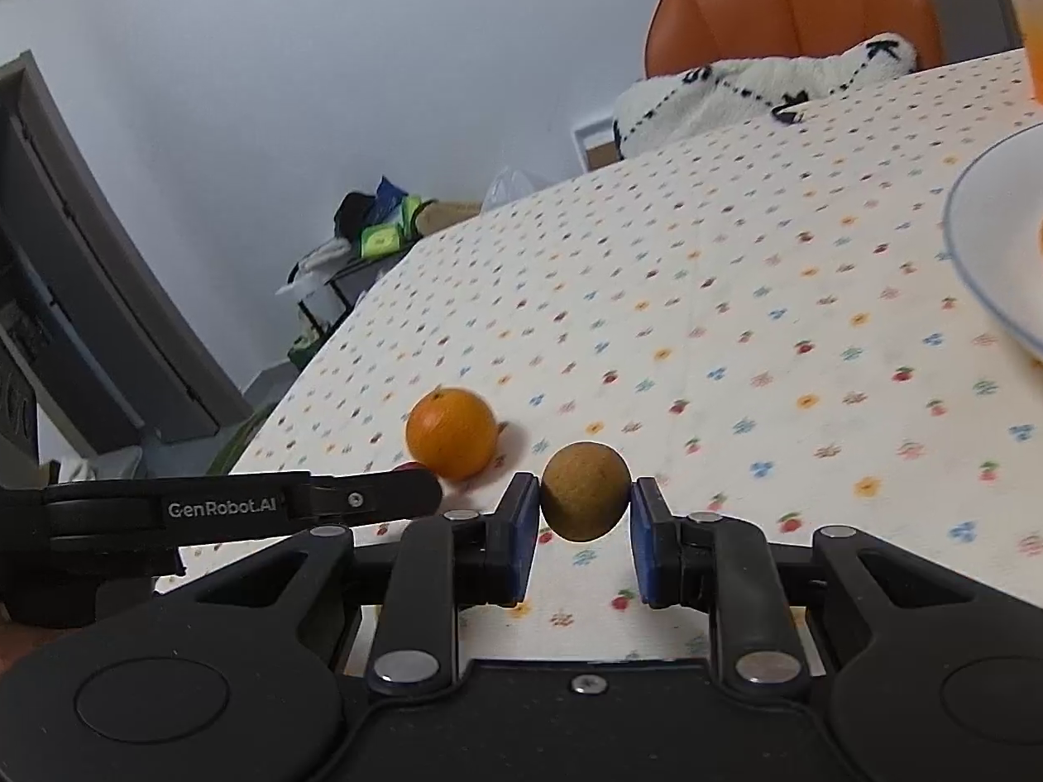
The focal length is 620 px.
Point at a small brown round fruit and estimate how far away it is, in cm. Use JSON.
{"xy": [587, 479], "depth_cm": 13.1}
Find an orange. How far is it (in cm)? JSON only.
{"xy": [449, 427], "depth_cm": 24.6}
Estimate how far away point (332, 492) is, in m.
0.175
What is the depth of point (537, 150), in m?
1.797
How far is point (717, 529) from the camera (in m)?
0.098
